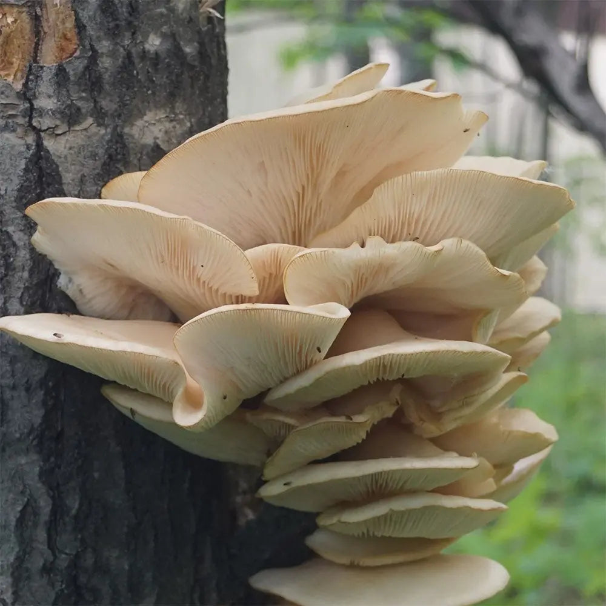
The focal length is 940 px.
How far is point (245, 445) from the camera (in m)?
0.415
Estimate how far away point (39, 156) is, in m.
0.411
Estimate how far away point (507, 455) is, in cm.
46.5
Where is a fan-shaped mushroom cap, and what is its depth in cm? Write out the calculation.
Pixel: (305, 163)
Opposite edges: (143, 202), (485, 117)
Size in pixels = sqrt((485 - 143)**2 + (202 - 117)**2) = 352 px
Physical size ~ 14.5 cm
Distance from the camera = focal length * physical size / size in pixels = 940 * 14.5 / 352 = 38.7 cm
